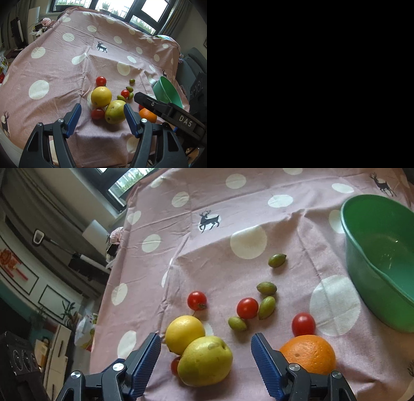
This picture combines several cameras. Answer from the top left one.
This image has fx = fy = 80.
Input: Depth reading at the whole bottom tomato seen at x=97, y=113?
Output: 16.8 cm
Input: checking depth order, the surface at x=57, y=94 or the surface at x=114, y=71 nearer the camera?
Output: The surface at x=57, y=94
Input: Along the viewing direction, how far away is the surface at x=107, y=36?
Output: 47.0 cm
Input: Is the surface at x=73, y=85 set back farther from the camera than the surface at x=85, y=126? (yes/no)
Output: Yes
